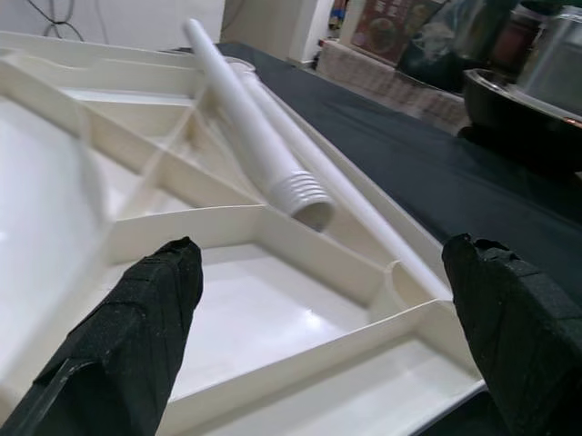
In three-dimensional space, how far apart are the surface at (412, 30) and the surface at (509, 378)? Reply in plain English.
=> Looks like 94.5 cm.
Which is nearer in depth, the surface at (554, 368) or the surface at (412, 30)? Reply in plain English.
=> Closer: the surface at (554, 368)
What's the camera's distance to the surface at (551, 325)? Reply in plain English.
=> 6.4 cm from the camera.
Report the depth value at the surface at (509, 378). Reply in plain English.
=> About 7.5 cm from the camera.
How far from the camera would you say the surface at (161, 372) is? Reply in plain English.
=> Around 7.5 cm.
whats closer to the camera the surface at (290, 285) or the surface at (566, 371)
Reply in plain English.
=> The surface at (566, 371) is nearer.
